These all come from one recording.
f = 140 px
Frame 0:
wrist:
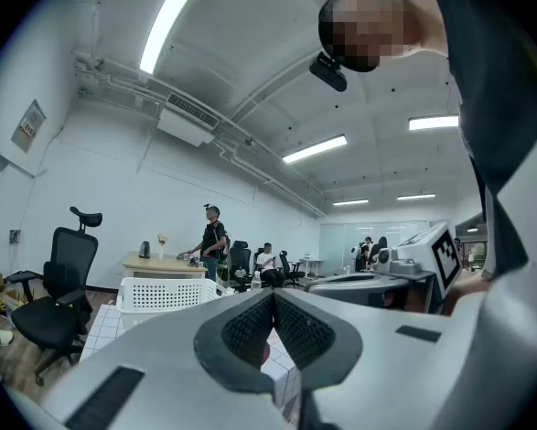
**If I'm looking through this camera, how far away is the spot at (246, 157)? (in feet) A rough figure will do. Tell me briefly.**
10 ft or so.

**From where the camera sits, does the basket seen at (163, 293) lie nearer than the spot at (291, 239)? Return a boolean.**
True

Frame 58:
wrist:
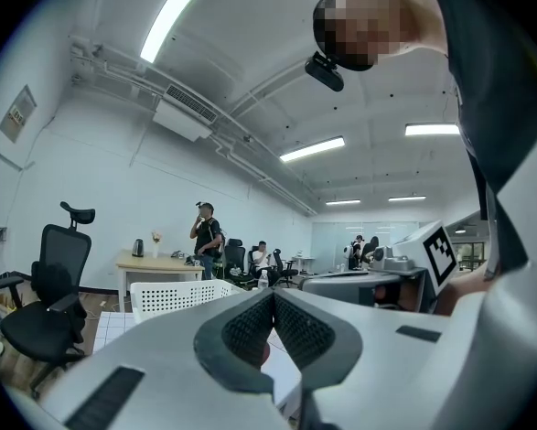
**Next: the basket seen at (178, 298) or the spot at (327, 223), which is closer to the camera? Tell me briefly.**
Going with the basket seen at (178, 298).

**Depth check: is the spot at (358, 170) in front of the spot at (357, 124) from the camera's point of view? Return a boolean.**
False

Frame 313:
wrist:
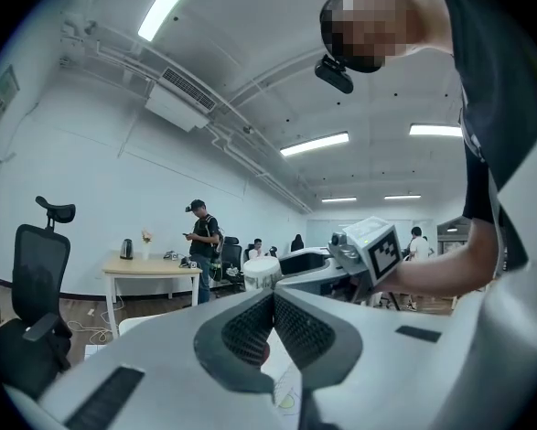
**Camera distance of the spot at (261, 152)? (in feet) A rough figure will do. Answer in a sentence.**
It's about 11 ft away.

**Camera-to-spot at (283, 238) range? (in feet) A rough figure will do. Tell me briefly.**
Roughly 16 ft.

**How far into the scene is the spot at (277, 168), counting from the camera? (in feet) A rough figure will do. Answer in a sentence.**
I'd say 14 ft.

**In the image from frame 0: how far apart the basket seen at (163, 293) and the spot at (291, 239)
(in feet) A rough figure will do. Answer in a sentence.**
That's roughly 16 ft.

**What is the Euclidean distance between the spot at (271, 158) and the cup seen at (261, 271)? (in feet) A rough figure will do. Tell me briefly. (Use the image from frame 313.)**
Roughly 14 ft.

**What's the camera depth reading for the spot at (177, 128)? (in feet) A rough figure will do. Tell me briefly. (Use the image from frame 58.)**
Depth: 7 ft.

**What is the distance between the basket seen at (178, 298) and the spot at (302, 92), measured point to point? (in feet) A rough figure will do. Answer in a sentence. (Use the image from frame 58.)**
The distance is about 10 ft.

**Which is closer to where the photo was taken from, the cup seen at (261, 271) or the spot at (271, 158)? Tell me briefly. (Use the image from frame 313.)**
Looks like the cup seen at (261, 271).

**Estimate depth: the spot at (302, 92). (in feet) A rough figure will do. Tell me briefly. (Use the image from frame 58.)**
Maybe 6 ft.

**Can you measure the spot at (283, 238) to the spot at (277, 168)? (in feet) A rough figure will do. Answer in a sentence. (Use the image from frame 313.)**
It comes to 8 ft.

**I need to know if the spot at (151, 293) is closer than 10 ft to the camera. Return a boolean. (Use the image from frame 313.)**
True

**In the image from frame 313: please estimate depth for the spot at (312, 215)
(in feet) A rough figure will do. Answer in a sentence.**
It's about 20 ft away.

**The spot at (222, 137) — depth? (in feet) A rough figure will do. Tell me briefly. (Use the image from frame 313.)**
Maybe 7 ft.

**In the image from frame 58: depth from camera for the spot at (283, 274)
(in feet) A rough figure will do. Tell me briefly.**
Somewhere near 12 ft.

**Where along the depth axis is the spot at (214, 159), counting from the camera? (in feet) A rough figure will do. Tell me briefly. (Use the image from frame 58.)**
Looks like 10 ft.

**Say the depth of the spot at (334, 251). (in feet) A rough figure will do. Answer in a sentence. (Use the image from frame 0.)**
It's roughly 17 ft from the lens.

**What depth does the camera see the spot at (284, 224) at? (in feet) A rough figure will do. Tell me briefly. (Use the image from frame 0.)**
15 ft, roughly.

